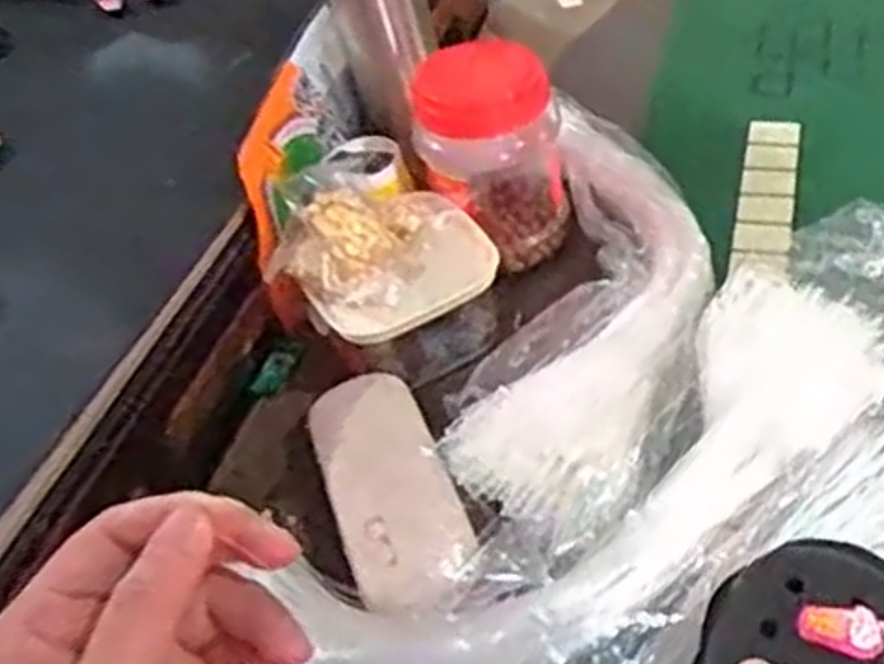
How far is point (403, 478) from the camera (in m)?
0.563
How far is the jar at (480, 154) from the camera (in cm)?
72.2
